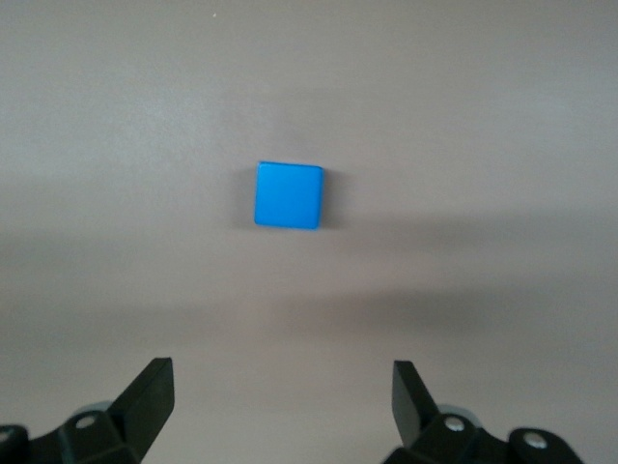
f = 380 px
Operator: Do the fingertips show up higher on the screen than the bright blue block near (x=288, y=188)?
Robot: No
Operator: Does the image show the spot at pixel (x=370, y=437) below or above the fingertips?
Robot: Below
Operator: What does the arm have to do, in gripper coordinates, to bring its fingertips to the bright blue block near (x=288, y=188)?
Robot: Left: 0.5 cm, up: 7.9 cm and forward: 12.6 cm
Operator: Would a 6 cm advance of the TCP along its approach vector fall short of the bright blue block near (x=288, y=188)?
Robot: Yes
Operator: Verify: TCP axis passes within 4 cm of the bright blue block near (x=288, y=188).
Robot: No
